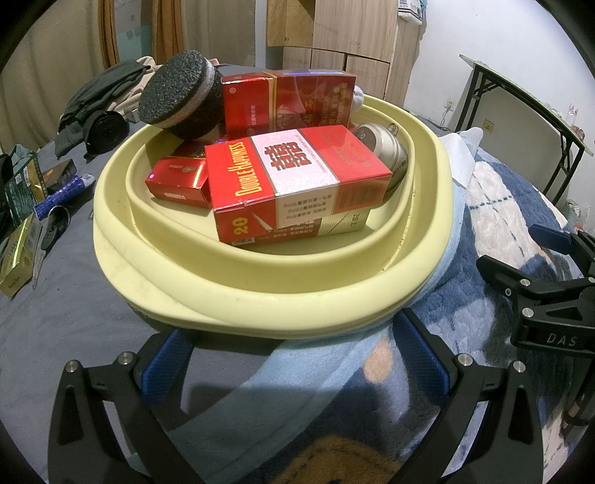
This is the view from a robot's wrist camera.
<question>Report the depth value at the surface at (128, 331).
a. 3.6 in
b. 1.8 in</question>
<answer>a</answer>
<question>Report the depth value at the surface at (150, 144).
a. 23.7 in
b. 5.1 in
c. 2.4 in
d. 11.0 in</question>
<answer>b</answer>
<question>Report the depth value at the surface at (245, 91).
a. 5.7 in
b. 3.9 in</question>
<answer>b</answer>
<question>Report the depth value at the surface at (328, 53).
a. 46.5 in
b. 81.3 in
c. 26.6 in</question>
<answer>a</answer>
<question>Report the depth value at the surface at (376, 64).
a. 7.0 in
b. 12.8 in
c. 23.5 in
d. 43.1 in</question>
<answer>d</answer>
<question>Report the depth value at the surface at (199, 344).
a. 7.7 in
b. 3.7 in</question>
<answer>b</answer>
